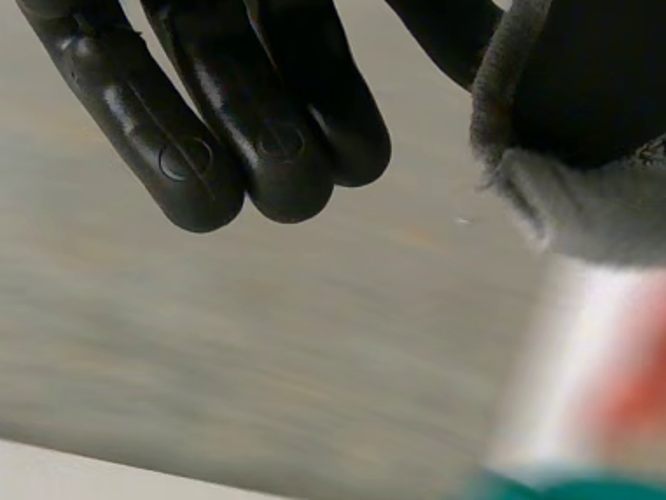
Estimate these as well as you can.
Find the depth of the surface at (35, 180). 560 mm
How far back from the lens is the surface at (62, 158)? 558 mm
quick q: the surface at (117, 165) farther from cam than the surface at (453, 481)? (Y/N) N
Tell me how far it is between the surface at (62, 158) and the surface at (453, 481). 459 mm
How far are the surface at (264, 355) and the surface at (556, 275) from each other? 275 mm
